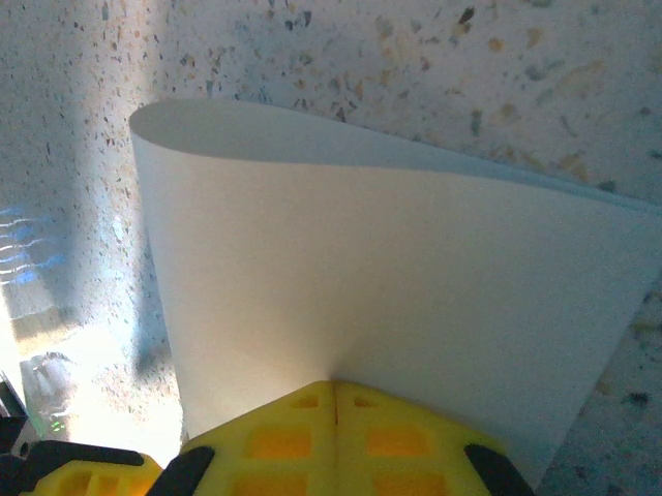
[request] Estimate the distance between the camera and point (242, 320). Roughly is fine. Don't use digits.
[reply] One hundred six millimetres.
[request] distance from point (361, 32) to point (435, 41)? Roughly is fine. Don't use digits.
[reply] Fourteen millimetres.
[request] Who's closer to the camera, point (361, 32) or point (233, 221)?
[reply] Point (361, 32).
[request] Does point (467, 222) sit beyond the 100 millimetres mark from the camera? (Y/N)
[reply] N.
[request] What's the difference between how far point (268, 103) is and how far point (565, 206) is from the camera? Roughly is fine. Don't use digits.
[reply] Thirty-three millimetres.
[request] Quick check: how far is point (268, 103) from point (242, 320)? Roughly is fine. Don't use digits.
[reply] Fifty-five millimetres.
[request] Looking at this photo, what's the depth of point (435, 41)? Roughly is fine. Don't use digits.
[reply] Sixty millimetres.
